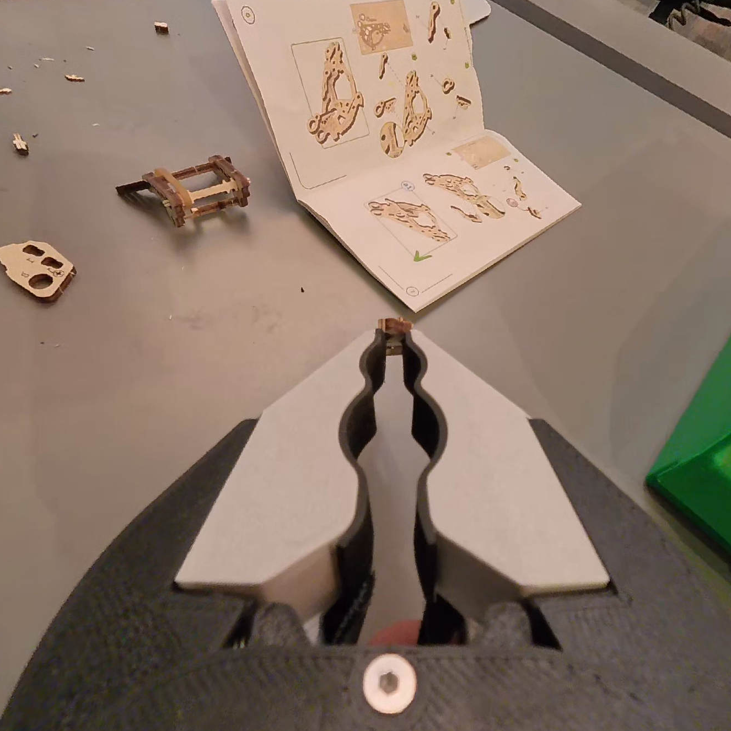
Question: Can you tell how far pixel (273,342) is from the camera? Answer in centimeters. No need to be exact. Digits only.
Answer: 19

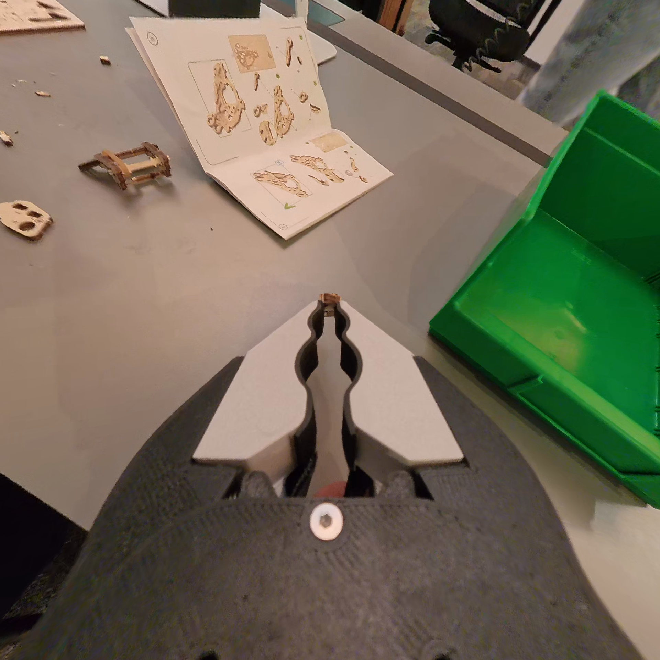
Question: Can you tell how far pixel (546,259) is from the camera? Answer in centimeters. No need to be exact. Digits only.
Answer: 29

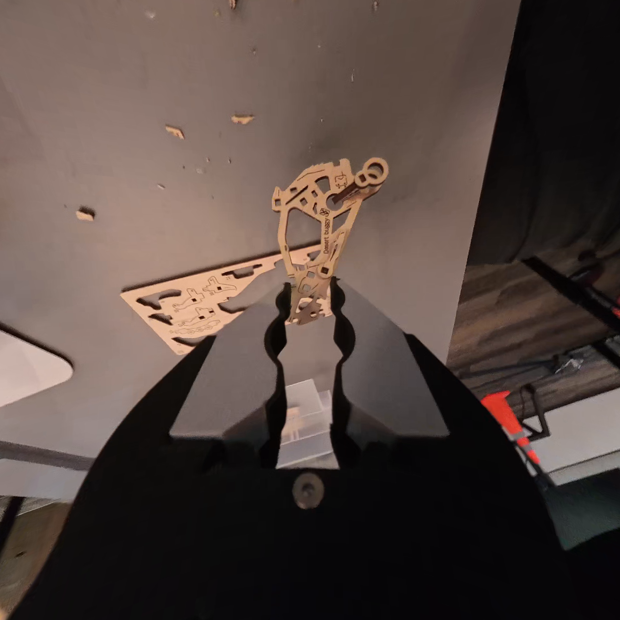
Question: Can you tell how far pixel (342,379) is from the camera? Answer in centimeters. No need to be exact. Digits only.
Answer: 8

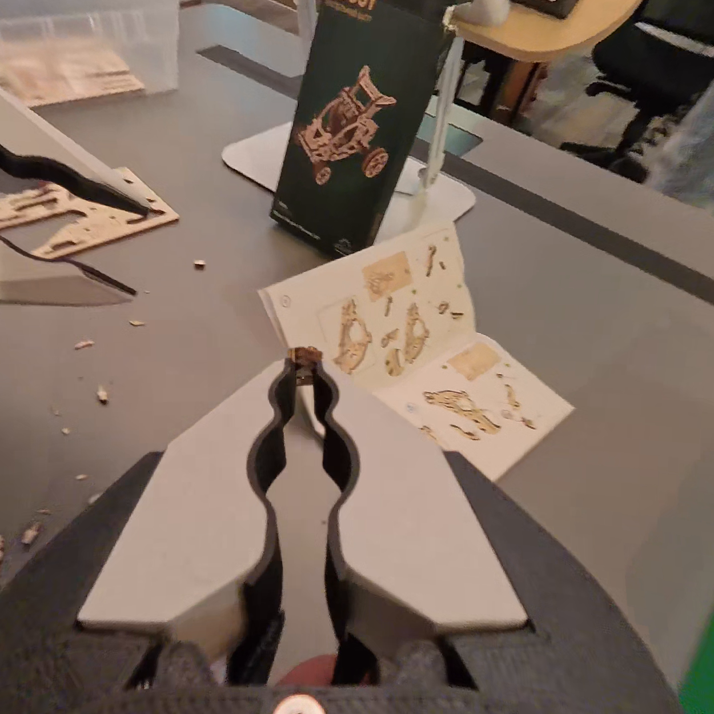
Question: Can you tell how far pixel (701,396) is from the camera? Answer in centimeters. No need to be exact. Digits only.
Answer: 38

